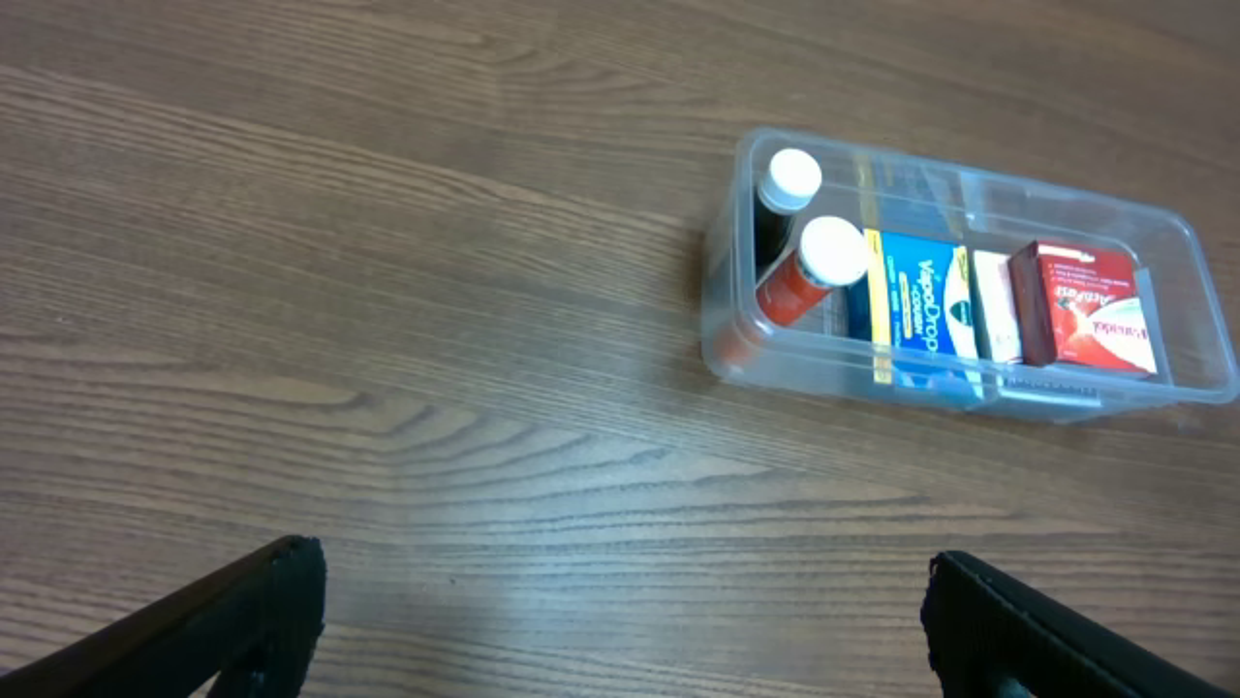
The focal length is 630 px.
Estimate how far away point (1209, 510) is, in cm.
45.9
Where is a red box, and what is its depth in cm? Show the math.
Location: (1074, 284)
Edges: (1019, 320), (1140, 300)
Size in pixels = √((1140 − 1019)² + (320 − 300)²) = 123 px
Real size ≈ 7.7 cm
Distance from the camera = focal length × real size / size in pixels = 630 × 7.7 / 123 = 39.4 cm
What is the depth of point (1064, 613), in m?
0.07
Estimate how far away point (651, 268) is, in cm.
42.8
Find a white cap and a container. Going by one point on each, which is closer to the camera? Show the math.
White cap: pixel (789, 185), depth ≈ 32.9 cm
Container: pixel (919, 196), depth ≈ 40.2 cm
Depths: 32.9 < 40.2
Closer to the camera: white cap
